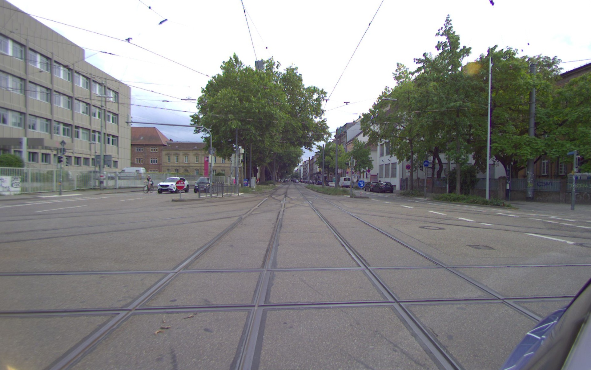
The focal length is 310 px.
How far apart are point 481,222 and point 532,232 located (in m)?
1.82

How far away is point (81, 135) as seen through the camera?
5596 cm

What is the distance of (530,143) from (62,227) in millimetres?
28198

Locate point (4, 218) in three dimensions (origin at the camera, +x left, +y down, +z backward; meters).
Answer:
(9.55, 1.19, -10.18)

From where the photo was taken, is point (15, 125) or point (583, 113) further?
point (15, 125)

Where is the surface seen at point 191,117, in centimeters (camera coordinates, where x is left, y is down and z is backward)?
(1183, -729, -3623)

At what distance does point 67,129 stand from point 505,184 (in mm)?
63771

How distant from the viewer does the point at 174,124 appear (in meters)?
24.4

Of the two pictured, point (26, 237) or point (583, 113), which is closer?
point (26, 237)

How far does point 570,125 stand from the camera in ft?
72.6

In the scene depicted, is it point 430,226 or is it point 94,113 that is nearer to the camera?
point 430,226

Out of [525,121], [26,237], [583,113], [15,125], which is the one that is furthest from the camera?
[15,125]

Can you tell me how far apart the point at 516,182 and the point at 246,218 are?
24.0 m

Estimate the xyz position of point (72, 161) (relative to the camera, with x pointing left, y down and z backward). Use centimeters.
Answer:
(3823, -342, -5338)

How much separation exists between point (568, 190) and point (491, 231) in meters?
19.4

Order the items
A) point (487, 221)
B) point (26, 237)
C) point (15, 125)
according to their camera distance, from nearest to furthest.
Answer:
point (26, 237)
point (487, 221)
point (15, 125)

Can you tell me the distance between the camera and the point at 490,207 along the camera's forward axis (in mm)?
17704

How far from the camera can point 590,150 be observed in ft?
65.2

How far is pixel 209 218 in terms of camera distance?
1090 cm

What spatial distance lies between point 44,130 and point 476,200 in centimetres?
5838

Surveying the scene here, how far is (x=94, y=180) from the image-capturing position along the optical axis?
129 ft

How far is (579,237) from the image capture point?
8.12 metres

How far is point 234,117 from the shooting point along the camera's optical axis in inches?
1270
